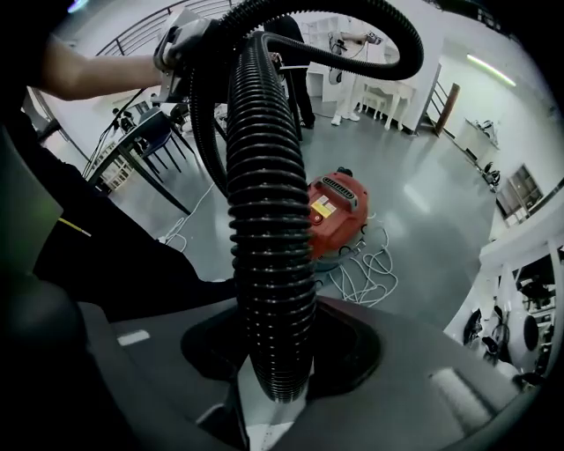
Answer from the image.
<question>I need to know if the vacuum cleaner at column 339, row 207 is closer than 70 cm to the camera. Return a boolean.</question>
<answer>true</answer>
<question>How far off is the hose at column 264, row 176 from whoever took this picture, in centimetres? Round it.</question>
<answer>7 cm</answer>
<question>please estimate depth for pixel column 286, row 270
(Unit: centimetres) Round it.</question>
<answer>7 cm</answer>
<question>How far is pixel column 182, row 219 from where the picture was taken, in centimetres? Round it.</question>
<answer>97 cm</answer>
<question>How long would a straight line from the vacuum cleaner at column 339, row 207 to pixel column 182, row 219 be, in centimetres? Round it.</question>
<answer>117 cm</answer>
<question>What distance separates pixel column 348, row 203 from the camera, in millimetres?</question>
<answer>349 mm</answer>
